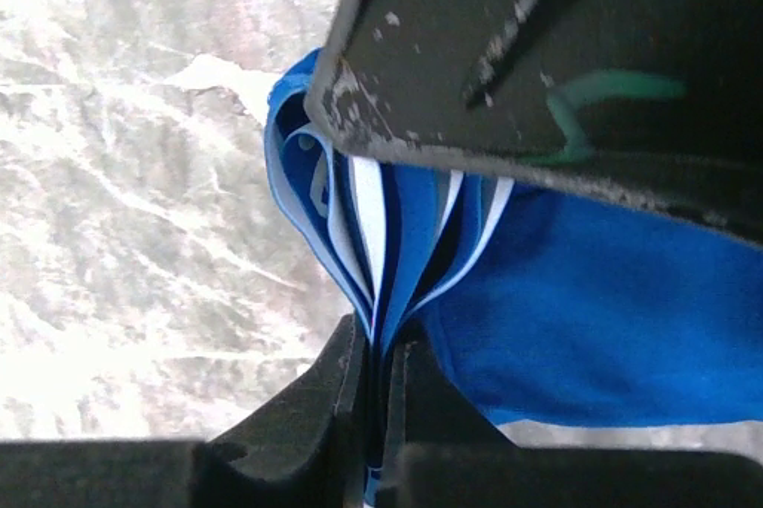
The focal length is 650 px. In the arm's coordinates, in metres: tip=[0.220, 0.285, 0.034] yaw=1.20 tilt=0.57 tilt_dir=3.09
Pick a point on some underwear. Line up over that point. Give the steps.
Underwear: pixel (689, 308)
Spot straight below the gripper: (407, 292)
Offset right in the picture ≈ 0.068 m
Offset up in the picture ≈ 0.006 m, after correcting for the viewing angle (in raw pixels, the point is below the landing spot)
Picture right, in the arm's axes = (cos(yaw), sin(yaw)) = (cos(1.20), sin(1.20)) = (0.362, 0.932)
Picture up, in the arm's axes = (-sin(yaw), cos(yaw)) = (-0.932, 0.362)
Move = offset right · picture right + offset up · picture up = 0.068 · (0.362, 0.932) + 0.006 · (-0.932, 0.362) = (0.019, 0.066) m
Target = tip + move = (0.220, 0.285) + (0.019, 0.066) = (0.239, 0.351) m
Distance to move = √(0.019² + 0.066²) = 0.069 m
Lined up to begin with (within 0.02 m)? 0.069 ≥ 0.02, so no
